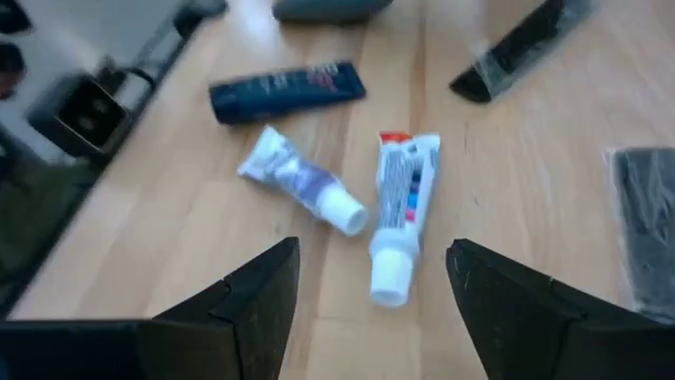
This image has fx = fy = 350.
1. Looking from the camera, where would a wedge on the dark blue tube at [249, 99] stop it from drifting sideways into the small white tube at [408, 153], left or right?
right
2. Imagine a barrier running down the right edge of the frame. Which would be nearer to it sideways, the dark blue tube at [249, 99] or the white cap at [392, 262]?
the white cap
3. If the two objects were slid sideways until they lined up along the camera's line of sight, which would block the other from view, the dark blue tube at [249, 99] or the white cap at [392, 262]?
the white cap
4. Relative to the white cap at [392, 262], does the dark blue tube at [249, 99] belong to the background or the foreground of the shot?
the background
